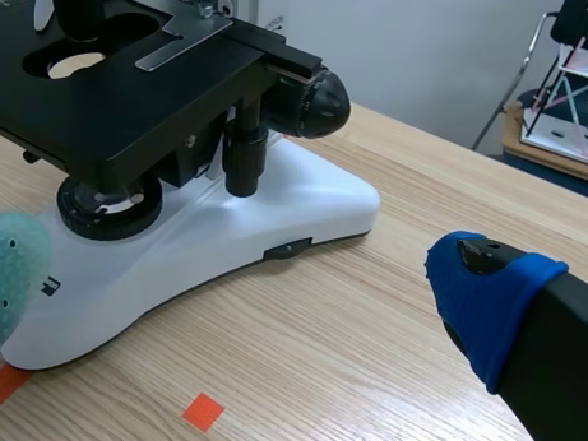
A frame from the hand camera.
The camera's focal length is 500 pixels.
farther from camera: point (496, 202) than point (28, 253)? Answer yes or no.
Answer:
yes
how far apart point (28, 253) and point (357, 255)
Answer:
34.4 cm
What's the 3D distance point (7, 286) to point (91, 205)?
Answer:
21.7 cm
Measure point (496, 202) to point (382, 407), straight line.
Answer:
26.8 cm
How far away does point (91, 205) sit from the point where this was shot?
Answer:
30.5 cm
Tell me the distance from the camera to point (205, 352).
Answer:
34.4 cm
Is point (382, 407) further away from the camera than point (357, 255)? Answer yes or no.
Answer:
no
